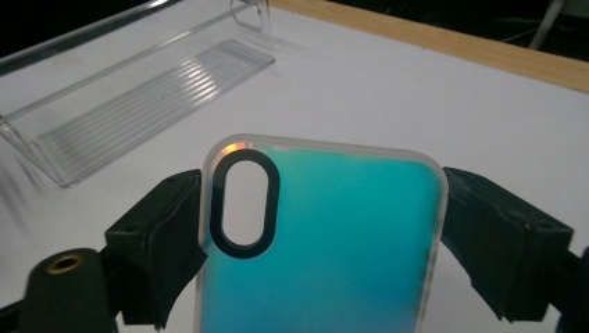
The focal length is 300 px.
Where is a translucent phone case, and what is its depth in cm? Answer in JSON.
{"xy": [332, 274], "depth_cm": 8.1}
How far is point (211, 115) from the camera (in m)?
0.30
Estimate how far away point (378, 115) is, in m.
0.28
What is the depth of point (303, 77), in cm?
32.9
